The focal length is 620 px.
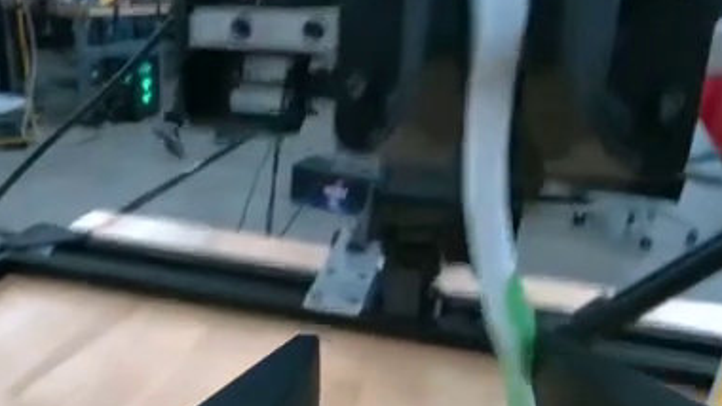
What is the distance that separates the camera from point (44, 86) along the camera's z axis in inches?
182.22

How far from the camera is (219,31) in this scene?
0.165m

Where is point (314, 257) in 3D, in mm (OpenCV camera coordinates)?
(-49, 58, 646)

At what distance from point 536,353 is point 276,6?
11.1 centimetres

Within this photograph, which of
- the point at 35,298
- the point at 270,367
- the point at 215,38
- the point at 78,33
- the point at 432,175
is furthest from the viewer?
the point at 78,33

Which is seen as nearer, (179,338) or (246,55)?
(246,55)

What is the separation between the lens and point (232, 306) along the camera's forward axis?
1.757ft

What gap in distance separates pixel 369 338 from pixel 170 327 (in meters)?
0.165

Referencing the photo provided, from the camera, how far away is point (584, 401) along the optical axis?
83 millimetres

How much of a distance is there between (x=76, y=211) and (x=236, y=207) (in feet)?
2.544

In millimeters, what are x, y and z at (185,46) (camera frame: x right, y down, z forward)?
(-47, -41, 167)

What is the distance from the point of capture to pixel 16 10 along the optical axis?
4376mm

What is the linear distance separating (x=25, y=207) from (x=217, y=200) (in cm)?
92.7

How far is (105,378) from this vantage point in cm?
42.8

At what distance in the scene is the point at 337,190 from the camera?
327.2cm

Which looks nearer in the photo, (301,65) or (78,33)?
(301,65)

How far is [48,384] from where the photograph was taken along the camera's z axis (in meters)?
0.415

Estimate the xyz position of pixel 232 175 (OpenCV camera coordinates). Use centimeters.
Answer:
(-77.5, -16.1, 375.0)

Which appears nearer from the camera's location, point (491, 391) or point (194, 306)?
point (491, 391)

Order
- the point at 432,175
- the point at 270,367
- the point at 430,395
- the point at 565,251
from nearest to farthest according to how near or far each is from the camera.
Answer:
the point at 270,367 < the point at 430,395 < the point at 432,175 < the point at 565,251

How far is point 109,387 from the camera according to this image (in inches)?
16.42

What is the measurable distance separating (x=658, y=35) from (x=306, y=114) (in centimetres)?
9.5

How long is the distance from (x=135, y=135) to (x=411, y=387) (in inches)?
173.54
